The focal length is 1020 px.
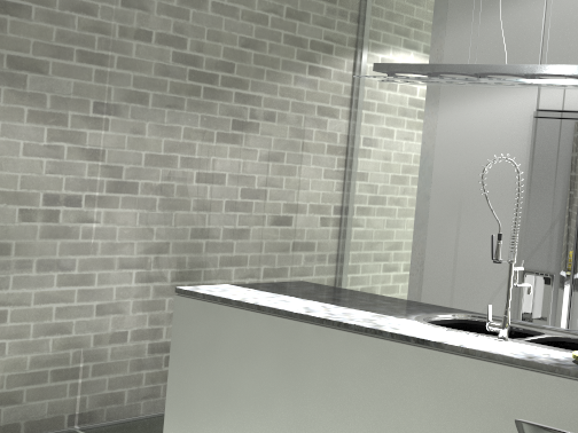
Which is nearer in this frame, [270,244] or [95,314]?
[95,314]

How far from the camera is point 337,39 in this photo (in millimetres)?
7199

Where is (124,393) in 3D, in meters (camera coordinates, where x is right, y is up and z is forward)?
(-0.96, -1.04, 6.09)

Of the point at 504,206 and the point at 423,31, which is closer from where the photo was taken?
the point at 504,206

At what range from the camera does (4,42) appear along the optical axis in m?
5.27

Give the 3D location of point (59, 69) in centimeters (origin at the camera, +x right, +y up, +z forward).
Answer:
(-121, 78, 553)

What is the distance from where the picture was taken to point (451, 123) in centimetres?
604

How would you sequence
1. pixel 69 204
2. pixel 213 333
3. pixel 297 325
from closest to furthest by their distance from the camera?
pixel 297 325, pixel 213 333, pixel 69 204

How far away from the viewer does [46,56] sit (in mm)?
5465

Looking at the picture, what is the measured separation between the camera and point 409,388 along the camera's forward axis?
3.91 m

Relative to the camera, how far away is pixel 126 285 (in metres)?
6.02

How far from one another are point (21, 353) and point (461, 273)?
8.20 ft

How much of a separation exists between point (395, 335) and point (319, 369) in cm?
42

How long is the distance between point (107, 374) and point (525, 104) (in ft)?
9.38

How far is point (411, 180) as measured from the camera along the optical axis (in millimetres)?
7014

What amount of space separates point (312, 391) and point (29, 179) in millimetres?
2111

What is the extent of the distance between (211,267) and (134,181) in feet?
2.77

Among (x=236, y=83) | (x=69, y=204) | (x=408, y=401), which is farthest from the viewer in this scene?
(x=236, y=83)

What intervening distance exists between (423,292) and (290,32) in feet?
6.56

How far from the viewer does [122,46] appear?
5821 mm

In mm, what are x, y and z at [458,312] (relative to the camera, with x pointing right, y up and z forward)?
(790, -448, 4706)

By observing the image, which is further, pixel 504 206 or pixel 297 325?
pixel 504 206

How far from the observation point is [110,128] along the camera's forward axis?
5821mm
